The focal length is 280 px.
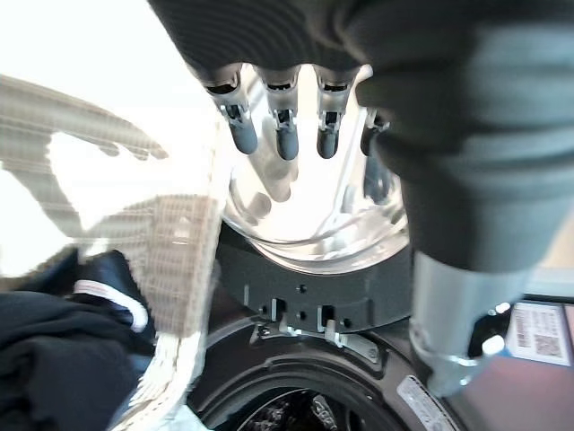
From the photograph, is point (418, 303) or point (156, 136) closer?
point (418, 303)

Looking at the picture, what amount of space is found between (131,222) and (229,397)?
0.27 metres

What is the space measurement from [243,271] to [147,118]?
0.22m

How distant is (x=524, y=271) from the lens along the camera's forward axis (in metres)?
0.06

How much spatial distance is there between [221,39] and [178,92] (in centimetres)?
26.1

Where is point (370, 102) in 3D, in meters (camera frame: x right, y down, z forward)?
(0.017, -0.029, 0.065)

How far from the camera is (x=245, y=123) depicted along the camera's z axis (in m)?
0.15

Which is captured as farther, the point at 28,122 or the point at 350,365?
the point at 350,365

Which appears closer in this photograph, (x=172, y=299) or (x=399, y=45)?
(x=399, y=45)

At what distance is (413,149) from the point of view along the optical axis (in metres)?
0.06

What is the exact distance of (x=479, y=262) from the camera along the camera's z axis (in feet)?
0.21

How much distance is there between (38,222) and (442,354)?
28.1 cm

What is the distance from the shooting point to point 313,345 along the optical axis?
387mm

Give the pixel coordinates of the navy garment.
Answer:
[54, 351]

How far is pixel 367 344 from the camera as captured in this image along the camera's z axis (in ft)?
1.16

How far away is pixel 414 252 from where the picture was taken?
0.08 metres

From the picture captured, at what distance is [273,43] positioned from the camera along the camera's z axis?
7.4 cm

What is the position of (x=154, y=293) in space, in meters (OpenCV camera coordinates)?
(-0.154, 0.069, 0.314)

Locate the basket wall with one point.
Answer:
(189, 260)
